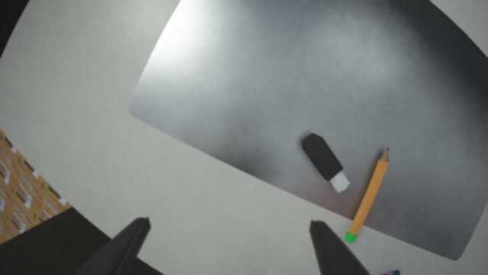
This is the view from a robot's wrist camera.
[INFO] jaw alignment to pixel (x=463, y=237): right by 27 cm, down by 12 cm
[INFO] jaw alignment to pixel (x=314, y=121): right by 6 cm, up by 1 cm
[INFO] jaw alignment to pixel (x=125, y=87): left by 10 cm, up by 4 cm
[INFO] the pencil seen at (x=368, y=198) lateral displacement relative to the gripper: right by 11 cm
